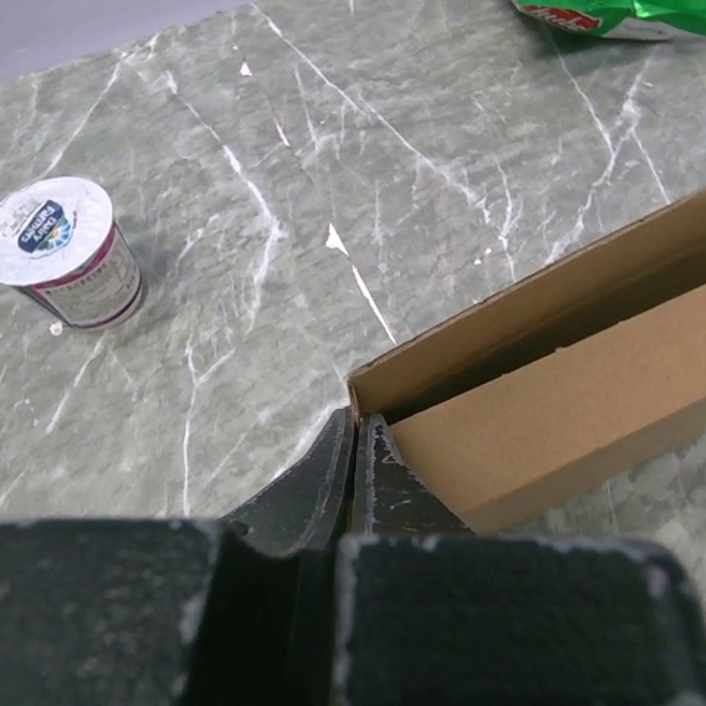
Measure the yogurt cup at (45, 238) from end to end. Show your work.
Real size ≈ 8.1 cm
Endpoints: (25, 188), (83, 328)
Size in the image = √((83 - 25)² + (328 - 188)²) = 152 px
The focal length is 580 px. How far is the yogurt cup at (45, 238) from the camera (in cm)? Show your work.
Depth = focal length × real size / size in the image = 580 × 8.1 / 152 = 30.9 cm
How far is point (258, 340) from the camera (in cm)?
33.3
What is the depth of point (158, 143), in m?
0.421
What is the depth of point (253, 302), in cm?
34.6
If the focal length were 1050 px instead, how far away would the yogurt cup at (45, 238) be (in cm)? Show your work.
Depth = focal length × real size / size in the image = 1050 × 8.1 / 152 = 56.0 cm
